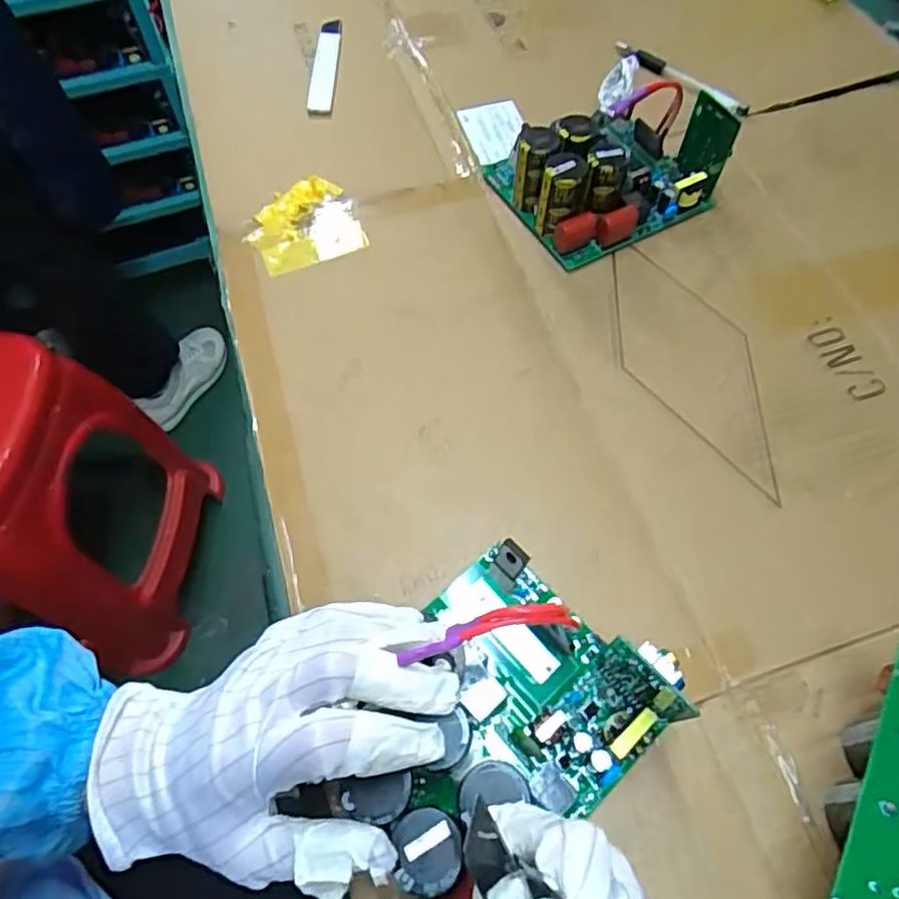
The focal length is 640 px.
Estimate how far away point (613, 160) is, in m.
0.447
